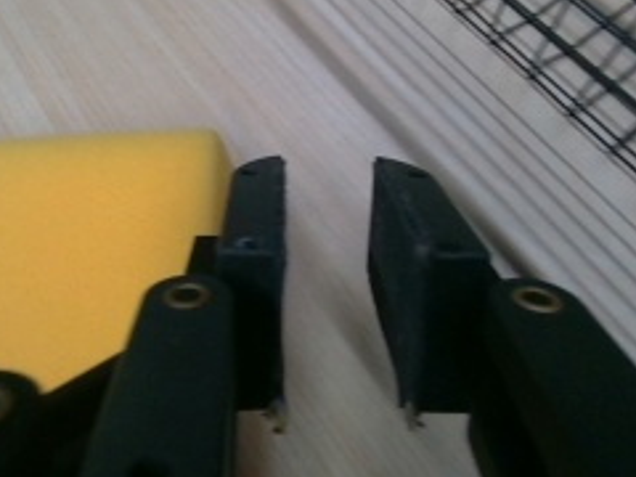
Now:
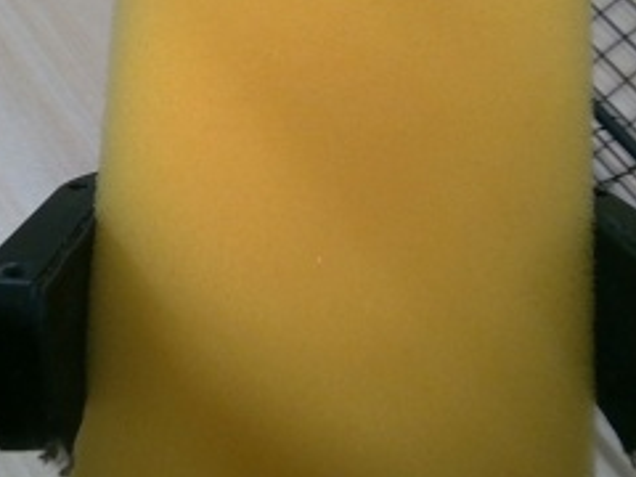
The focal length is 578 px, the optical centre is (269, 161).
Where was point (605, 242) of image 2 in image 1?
on the gripper
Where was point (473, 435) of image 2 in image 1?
out of view
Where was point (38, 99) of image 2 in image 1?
hidden
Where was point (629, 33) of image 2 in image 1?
out of view
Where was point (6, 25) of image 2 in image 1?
[20, 112]
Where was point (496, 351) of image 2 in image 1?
out of view
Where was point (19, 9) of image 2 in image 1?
[41, 89]
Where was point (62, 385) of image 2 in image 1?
on the gripper
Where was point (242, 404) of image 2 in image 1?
out of view
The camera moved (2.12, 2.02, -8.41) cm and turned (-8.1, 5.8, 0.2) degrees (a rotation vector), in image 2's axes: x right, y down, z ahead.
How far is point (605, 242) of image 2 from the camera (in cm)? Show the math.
Match in image 1: it moves with the camera, so can't triangulate
Depth ~ 7.6 cm
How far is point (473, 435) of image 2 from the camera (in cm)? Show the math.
Match in image 1: out of view, so can't triangulate
Depth ~ 7.3 cm
